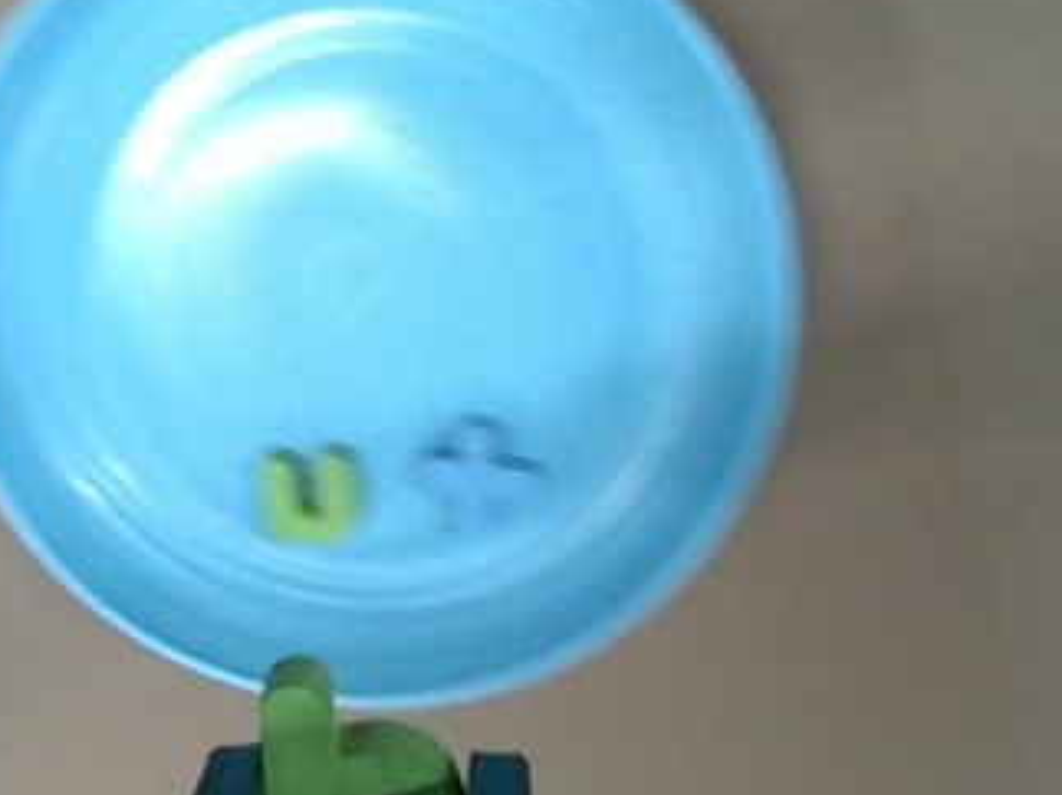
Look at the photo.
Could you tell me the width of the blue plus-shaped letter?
About 2.3 cm
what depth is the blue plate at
About 31.2 cm
